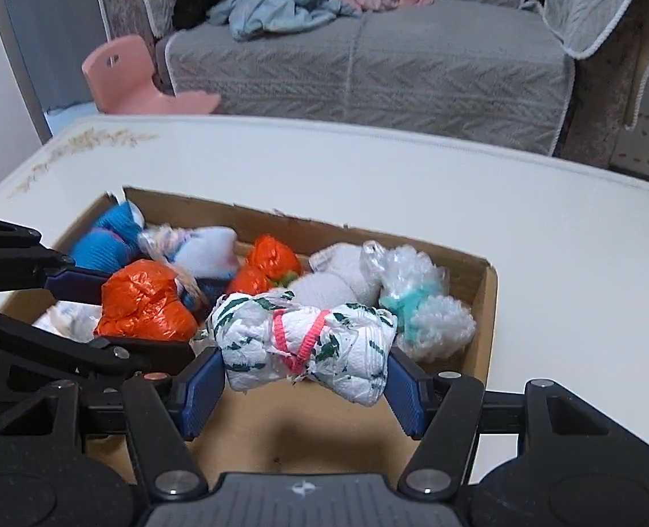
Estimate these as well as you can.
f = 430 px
camera distance: the spot at pixel (258, 335) less than the spot at pixel (250, 199)?
Yes
camera distance: the spot at pixel (442, 398) less than the spot at pixel (16, 75)?
Yes
camera distance: the spot at pixel (275, 8) less than the spot at pixel (568, 343)?
No
Need depth of the spot at pixel (118, 63) from the camera. Reply in plain English.
The spot at pixel (118, 63) has a depth from the camera of 85.6 cm.
Let me check the distance from the spot at pixel (16, 75) to the spot at pixel (442, 398). Reply in plain English.
The segment joining the spot at pixel (16, 75) and the spot at pixel (442, 398) has a length of 137.3 cm.
How far do you reckon the spot at pixel (258, 335) is from the spot at pixel (568, 343)? Reply in plain English.
distance from the spot at pixel (258, 335) to the spot at pixel (568, 343) is roughly 21.4 cm
